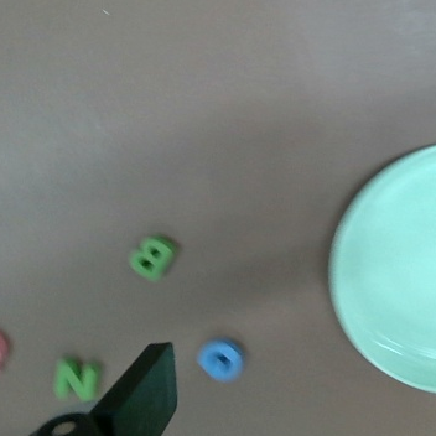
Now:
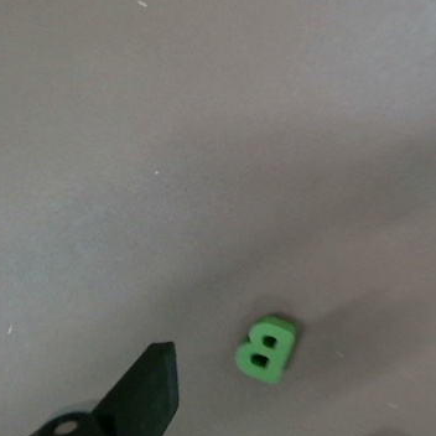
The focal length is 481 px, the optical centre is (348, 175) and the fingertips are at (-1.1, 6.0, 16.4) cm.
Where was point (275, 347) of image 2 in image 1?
[159, 258]
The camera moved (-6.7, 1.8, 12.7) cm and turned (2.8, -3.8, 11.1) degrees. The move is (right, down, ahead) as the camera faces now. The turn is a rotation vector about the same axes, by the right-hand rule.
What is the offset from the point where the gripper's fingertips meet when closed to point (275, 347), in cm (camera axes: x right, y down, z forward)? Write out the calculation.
Match in image 1: (159, 258)
Lens distortion: small
Corrected for the turn = (159, 258) rotated by (-2.8, 3.8, -11.1) degrees = (214, 312)
Shift in x = 214 - 275 = -61 px
Pixels from centre = 214 - 348 = -134 px
Depth = (focal length × move right - pixels from centre × move ahead) / shift = (481 × (-6.7) - (-134) × 12.7) / (-61) = (-3222.7 - (-1701.8)) / (-61) = -1520.9 / (-61) = 24.9 cm
Right of the camera = (x - centre x) × depth / focal length = (275 - 348) × 24.9 / 481 = -3.8 cm
Down from the camera = (y - centre y) × depth / focal length = (347 - 175) × 24.9 / 481 = 8.9 cm
Offset = (right, down, depth) - fingertips = (-3.8, 8.9, 24.9) - (-1.1, 6.0, 16.4) = (-2.7, 2.9, 8.5) cm
Would the fingertips close on that exact spot? no
